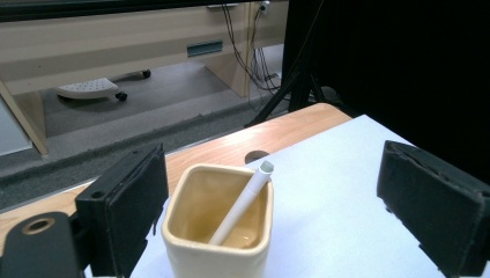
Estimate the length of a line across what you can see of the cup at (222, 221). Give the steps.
Physical span ≈ 7.9 cm
Endpoints: (164, 221), (271, 221)
Apparent span = 271 - 164 = 107 px
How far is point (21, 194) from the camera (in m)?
1.057
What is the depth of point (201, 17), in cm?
127.3
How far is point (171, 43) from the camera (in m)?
1.265
